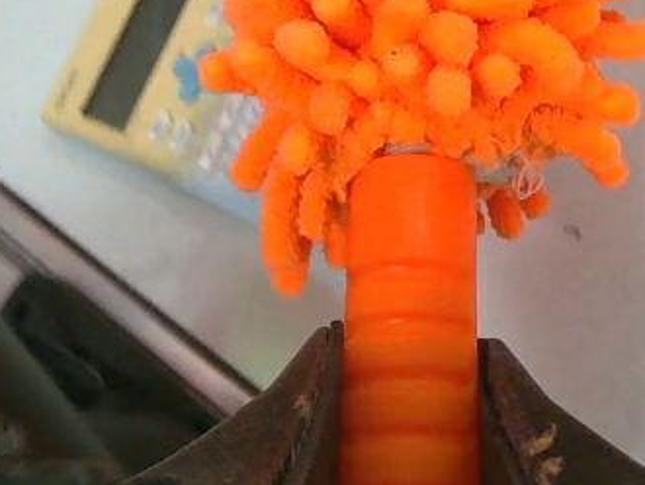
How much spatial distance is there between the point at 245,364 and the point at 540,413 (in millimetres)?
180

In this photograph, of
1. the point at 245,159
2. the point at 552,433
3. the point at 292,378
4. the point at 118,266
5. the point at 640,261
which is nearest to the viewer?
the point at 552,433

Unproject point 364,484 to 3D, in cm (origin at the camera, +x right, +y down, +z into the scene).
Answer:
(0.6, 3.6, 11.5)

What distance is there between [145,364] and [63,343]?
1.37 inches

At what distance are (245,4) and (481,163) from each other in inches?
1.90

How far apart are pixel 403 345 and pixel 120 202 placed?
204mm

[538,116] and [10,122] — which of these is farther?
[10,122]

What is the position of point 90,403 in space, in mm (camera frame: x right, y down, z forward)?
(-78, 55, 272)

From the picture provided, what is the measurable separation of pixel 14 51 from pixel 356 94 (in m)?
0.252

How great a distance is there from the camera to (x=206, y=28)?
28.6cm

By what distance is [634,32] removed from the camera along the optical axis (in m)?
0.132

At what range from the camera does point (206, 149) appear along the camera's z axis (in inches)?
10.80

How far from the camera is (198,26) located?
28.8 cm

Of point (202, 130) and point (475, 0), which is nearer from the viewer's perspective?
point (475, 0)

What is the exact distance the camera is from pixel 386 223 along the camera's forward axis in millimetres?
129

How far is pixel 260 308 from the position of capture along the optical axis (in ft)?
0.891

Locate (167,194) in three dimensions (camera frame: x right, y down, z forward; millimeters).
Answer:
(-56, -17, 296)

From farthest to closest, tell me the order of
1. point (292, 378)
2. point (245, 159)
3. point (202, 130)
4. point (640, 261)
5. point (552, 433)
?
point (202, 130) → point (640, 261) → point (245, 159) → point (292, 378) → point (552, 433)

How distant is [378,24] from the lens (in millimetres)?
127

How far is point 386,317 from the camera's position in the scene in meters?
0.124

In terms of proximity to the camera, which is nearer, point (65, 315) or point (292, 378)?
point (292, 378)

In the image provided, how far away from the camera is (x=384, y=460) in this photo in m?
0.115
